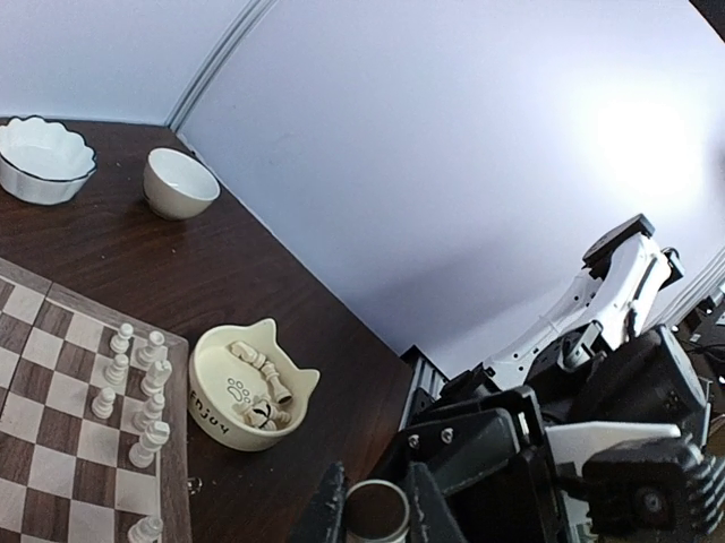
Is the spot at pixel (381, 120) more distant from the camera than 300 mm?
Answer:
Yes
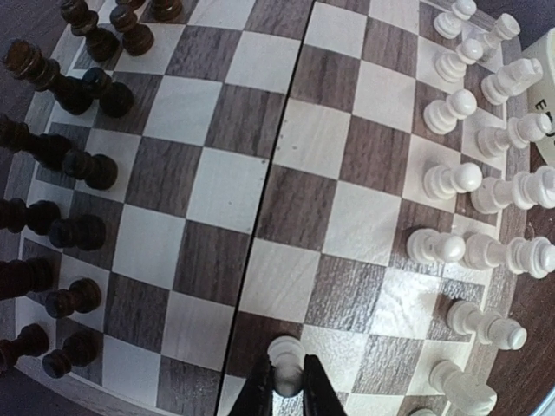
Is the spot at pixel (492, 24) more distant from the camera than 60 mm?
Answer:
Yes
